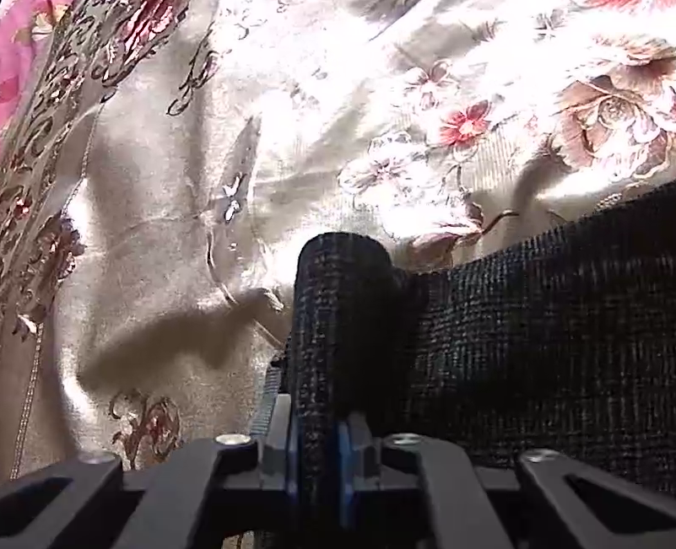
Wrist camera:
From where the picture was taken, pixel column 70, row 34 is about 69.7 centimetres away.
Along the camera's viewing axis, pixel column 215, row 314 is 33.3 centimetres out.
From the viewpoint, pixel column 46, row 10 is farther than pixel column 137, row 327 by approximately 46.3 centimetres.
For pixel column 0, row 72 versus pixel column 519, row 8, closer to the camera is pixel column 519, row 8.
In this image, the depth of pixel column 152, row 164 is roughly 44.1 centimetres.
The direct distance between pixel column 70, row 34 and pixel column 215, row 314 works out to 55.5 centimetres.
